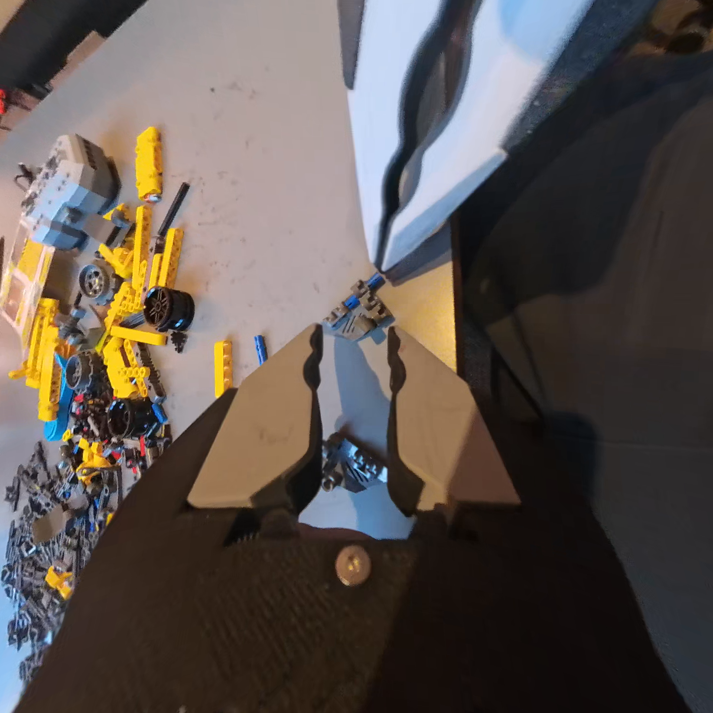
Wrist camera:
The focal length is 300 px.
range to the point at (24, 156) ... 39.3 cm
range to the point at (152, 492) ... 6.4 cm
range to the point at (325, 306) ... 17.5 cm
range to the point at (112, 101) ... 29.8 cm
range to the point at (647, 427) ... 17.2 cm
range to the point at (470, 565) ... 5.0 cm
